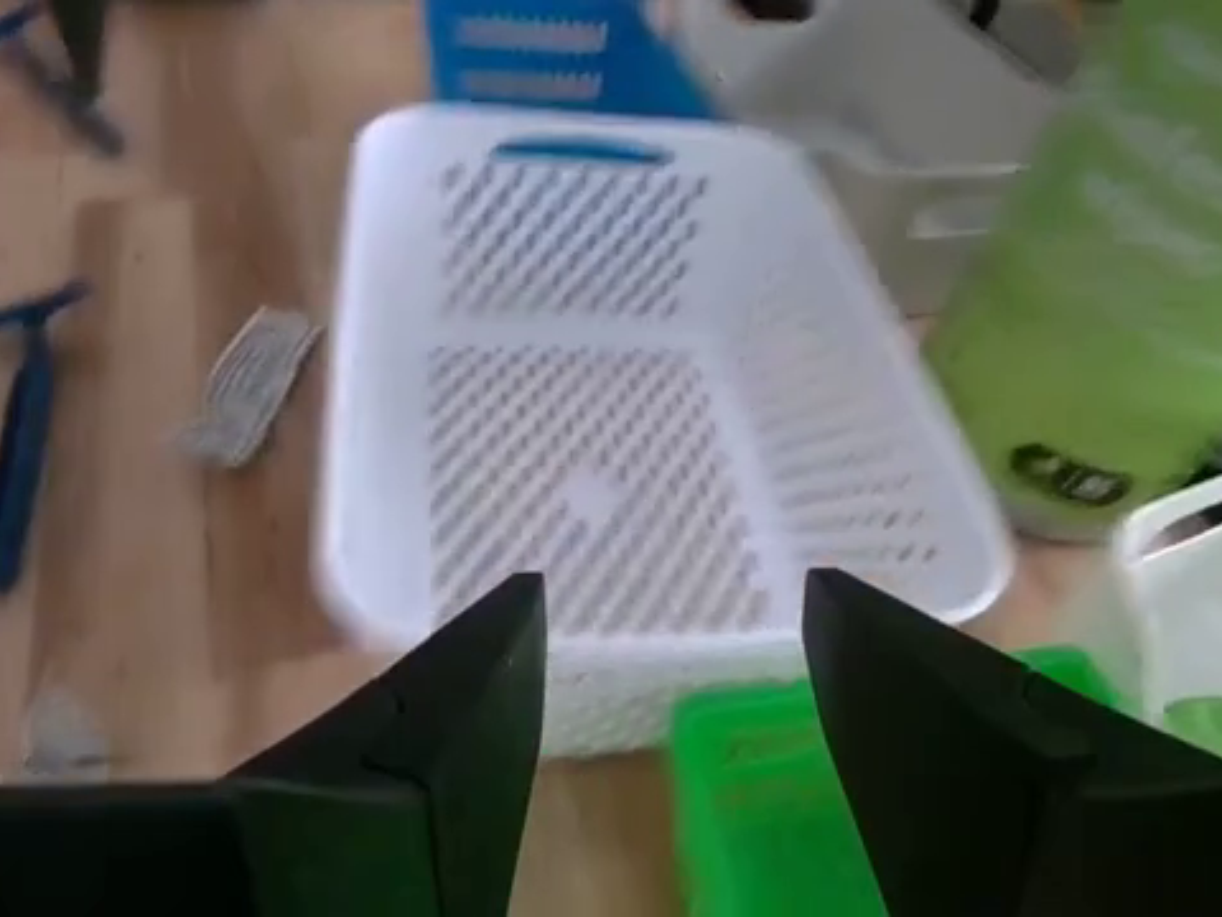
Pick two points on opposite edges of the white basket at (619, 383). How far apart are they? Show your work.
Actual size ≈ 15.1 cm
Edges: (326, 418), (976, 463)
Size in pixels = sqrt((976 - 326)^2 + (463 - 418)^2) = 652 px
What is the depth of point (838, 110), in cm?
48.6
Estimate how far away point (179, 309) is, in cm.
31.1
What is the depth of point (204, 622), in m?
0.232
